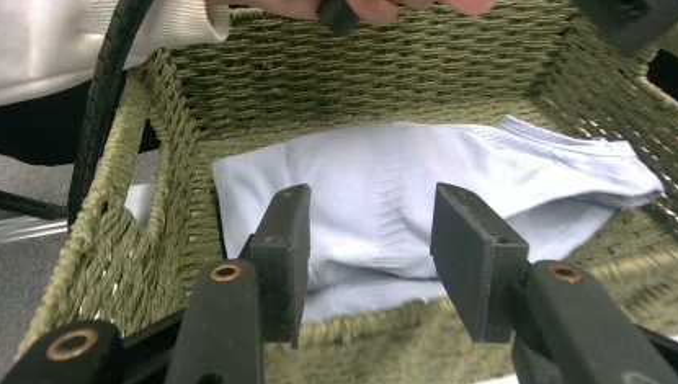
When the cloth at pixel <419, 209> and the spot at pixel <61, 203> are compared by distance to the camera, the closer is the cloth at pixel <419, 209>.
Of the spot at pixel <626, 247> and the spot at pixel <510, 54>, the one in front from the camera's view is the spot at pixel <626, 247>.
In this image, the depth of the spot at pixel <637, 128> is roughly 29 centimetres.
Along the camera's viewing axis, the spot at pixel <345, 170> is 23 centimetres out.
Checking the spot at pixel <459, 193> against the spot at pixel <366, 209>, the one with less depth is the spot at pixel <459, 193>.
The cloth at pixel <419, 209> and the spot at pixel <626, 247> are 17 centimetres apart.
